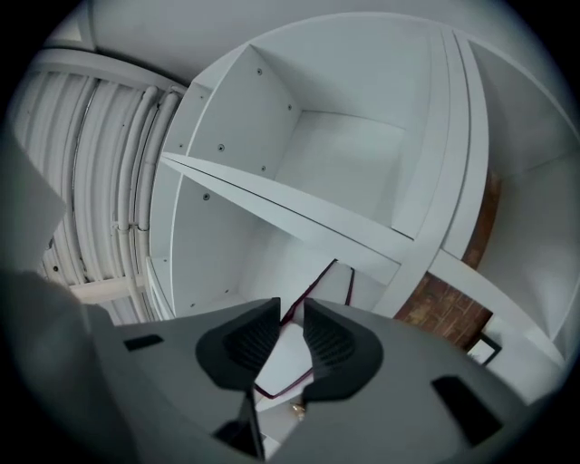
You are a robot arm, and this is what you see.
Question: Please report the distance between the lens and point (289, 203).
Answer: Approximately 3.7 inches.

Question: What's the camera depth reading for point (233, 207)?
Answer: Approximately 12.5 inches.

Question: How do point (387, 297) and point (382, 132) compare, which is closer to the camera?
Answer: Point (387, 297).

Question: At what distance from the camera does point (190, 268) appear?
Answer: Approximately 11.1 inches.

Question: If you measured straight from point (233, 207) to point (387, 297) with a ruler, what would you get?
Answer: Approximately 13.2 inches.

